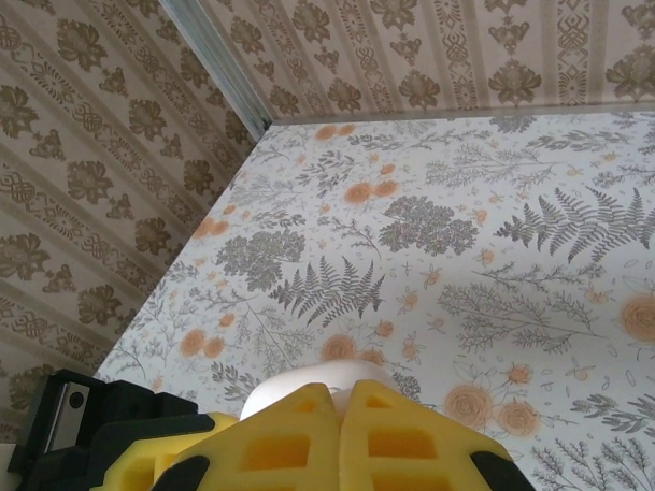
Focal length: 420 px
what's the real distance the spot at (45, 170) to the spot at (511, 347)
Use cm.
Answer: 63.8 cm
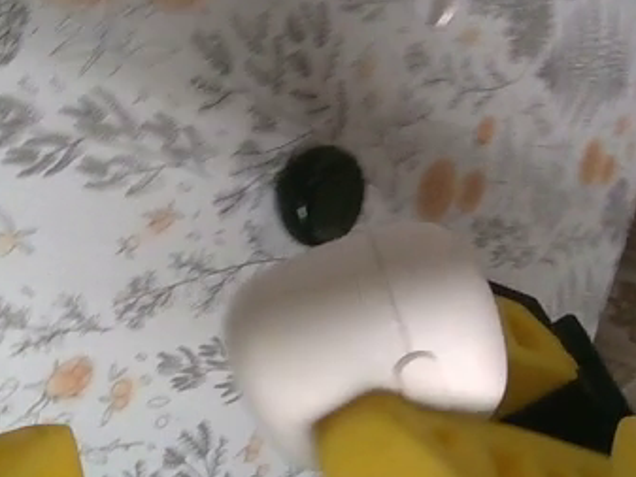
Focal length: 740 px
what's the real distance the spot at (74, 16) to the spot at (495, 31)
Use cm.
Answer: 27.0 cm
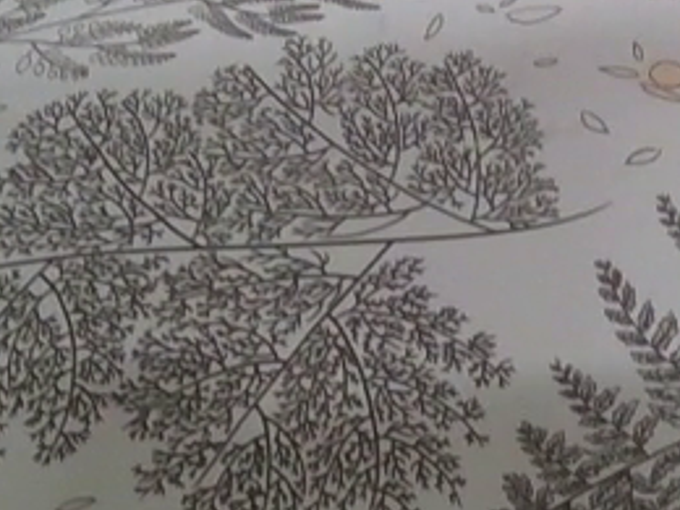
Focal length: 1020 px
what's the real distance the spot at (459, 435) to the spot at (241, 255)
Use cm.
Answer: 5.3 cm
